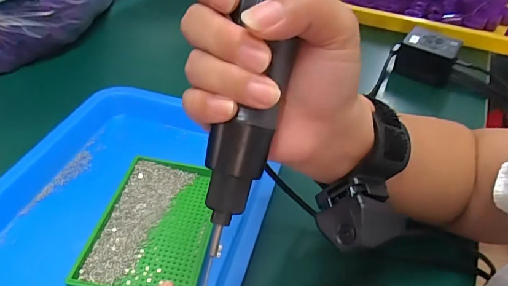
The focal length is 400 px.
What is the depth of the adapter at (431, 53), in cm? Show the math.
Edge pixels: (399, 47), (453, 66)
True size ~ 8.8 cm
Size in the image = sqrt((453 - 399)**2 + (66 - 47)**2) = 57 px
Distance = focal length * true size / size in the image = 400 * 8.8 / 57 = 61.8 cm
